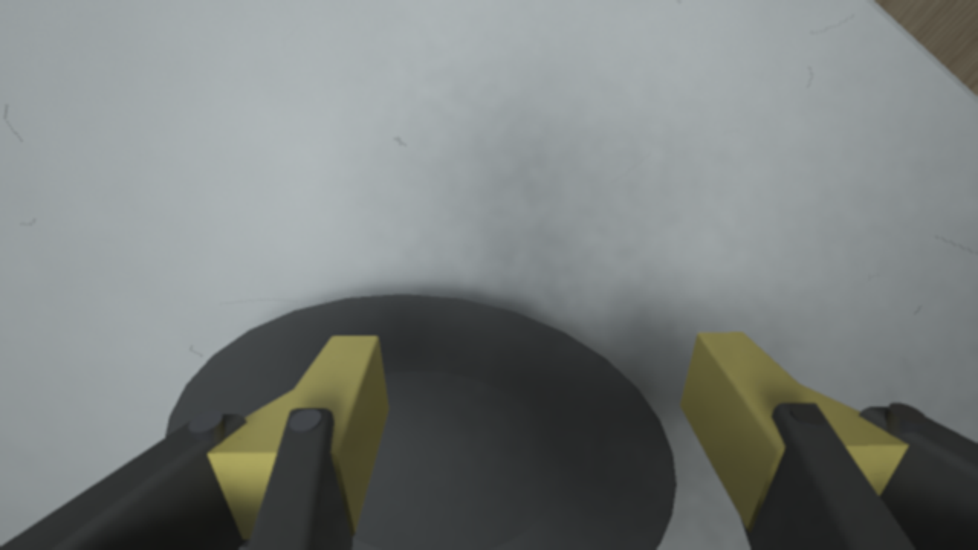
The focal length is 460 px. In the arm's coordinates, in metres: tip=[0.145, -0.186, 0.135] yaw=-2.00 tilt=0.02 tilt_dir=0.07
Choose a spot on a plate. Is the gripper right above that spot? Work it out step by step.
Plate: pixel (471, 427)
Where the gripper would land: (519, 252)
Error right in the image ≈ -0.019 m
Error up in the image ≈ -0.076 m
Image right, in the arm's axes = (cos(yaw), sin(yaw)) = (cos(-2.00), sin(-2.00)) = (-0.416, -0.909)
Image up, in the arm's axes = (-sin(yaw), cos(yaw)) = (0.909, -0.416)
Move = error right × image right + error up × image up = -0.019 × (-0.416, -0.909) + (-0.076) × (0.909, -0.416) = (-0.061, 0.049) m
Target = tip + move = (0.145, -0.186) + (-0.061, 0.049) = (0.084, -0.137) m
Distance to move = √((-0.061)² + 0.049²) = 0.078 m
Lined up (within 0.02 m)? 0.078 ≥ 0.02, so no
